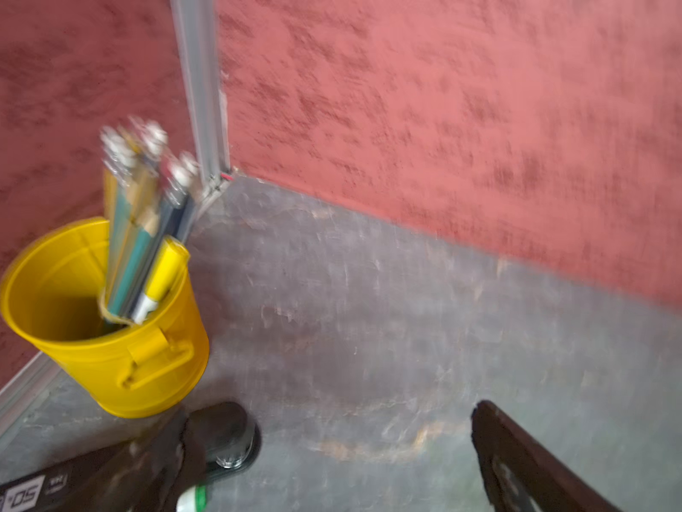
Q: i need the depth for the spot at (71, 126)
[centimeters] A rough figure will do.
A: Estimated at 25 centimeters.
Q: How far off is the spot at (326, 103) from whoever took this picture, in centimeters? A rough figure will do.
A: The camera is 38 centimeters from the spot at (326, 103).
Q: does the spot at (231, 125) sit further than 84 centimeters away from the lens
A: No.
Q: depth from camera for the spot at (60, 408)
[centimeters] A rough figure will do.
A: It's about 21 centimeters away.
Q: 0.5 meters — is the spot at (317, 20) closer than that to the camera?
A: Yes.
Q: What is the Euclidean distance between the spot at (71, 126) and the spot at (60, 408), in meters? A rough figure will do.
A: The distance is about 0.22 meters.
